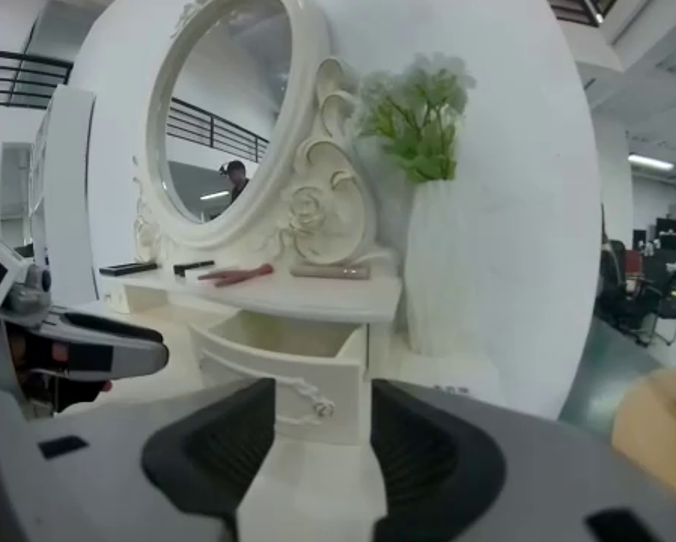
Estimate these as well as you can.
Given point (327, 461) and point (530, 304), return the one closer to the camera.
point (327, 461)
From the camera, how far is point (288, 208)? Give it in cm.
33.1 cm
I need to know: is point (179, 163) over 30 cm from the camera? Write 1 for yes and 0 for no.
1
